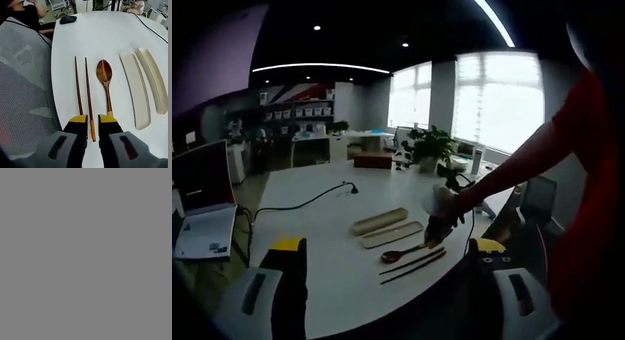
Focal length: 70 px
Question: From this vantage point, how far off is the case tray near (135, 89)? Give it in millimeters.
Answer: 164 millimeters

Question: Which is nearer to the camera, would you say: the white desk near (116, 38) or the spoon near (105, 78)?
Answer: the spoon

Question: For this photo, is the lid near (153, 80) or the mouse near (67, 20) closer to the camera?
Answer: the lid

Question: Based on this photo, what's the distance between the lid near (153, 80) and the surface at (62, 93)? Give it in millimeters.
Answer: 267 millimeters

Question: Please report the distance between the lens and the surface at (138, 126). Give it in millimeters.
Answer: 136 millimeters

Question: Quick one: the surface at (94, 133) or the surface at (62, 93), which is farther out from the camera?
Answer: the surface at (62, 93)

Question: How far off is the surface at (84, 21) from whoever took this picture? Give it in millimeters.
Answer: 272 millimeters

